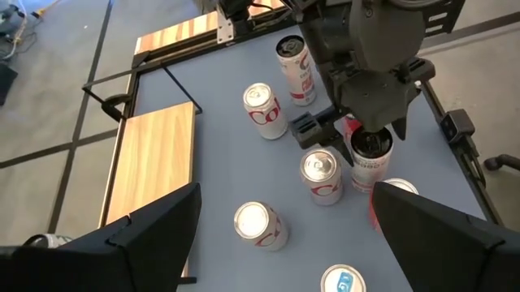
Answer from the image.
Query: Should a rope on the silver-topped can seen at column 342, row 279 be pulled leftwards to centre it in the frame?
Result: yes
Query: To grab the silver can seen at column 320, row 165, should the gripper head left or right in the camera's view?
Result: right
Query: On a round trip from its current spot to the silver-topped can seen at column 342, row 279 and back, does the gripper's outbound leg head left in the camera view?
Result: no
